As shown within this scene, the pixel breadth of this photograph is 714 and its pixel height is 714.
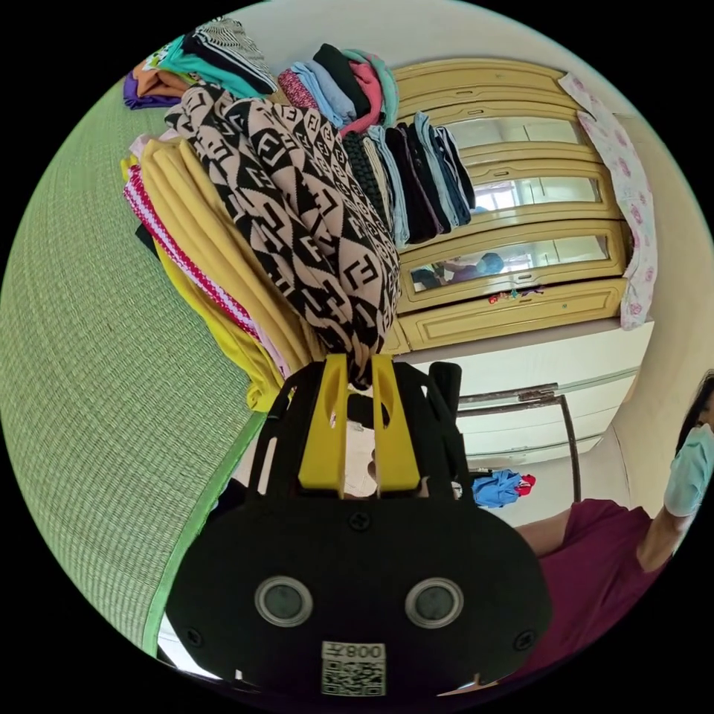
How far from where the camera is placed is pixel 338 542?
1.66 inches

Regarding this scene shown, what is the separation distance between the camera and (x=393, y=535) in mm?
44

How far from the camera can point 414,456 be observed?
0.070m

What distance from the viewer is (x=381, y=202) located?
0.606 metres

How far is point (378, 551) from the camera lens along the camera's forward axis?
0.040 metres

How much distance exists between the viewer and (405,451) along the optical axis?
0.072 m

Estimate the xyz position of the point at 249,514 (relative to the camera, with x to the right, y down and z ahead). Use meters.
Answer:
(-0.032, 0.044, 0.046)

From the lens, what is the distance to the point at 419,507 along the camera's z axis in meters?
0.050

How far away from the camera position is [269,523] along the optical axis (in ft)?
0.147

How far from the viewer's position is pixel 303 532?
0.044 metres
